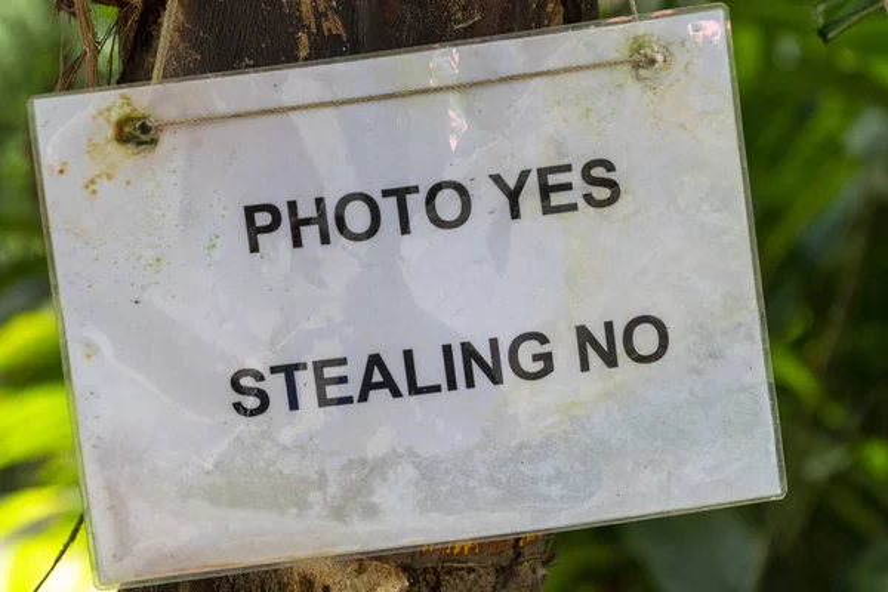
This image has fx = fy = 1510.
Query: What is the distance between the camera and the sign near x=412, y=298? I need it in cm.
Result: 66 cm
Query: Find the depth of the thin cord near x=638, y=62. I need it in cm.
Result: 65 cm
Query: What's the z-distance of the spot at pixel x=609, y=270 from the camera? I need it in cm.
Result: 66 cm
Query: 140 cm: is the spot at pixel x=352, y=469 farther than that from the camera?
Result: nope
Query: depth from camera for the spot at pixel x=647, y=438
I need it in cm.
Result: 67 cm
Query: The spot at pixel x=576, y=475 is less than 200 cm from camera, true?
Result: yep
